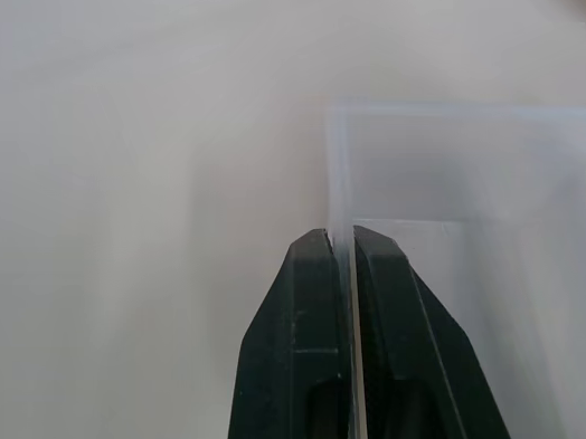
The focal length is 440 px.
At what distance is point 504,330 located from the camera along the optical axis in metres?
0.127

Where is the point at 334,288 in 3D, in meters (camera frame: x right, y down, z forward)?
(0.006, 0.011, 0.068)

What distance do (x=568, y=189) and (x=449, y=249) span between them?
42 millimetres

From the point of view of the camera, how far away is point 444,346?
6.1cm

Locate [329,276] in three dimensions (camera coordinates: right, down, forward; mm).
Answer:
(6, 9, 70)

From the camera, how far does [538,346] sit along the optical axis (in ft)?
0.413

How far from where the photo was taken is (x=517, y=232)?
13.6 cm

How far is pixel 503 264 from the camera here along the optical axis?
0.437 ft

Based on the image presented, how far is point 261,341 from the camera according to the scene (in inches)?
2.50

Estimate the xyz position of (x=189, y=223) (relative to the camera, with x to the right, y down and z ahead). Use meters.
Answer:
(-0.035, 0.001, 0.148)

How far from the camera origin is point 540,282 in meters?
0.132

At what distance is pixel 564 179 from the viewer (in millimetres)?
133

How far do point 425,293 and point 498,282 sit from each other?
0.075 m

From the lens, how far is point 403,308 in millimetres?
65

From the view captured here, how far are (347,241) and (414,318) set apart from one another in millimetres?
26
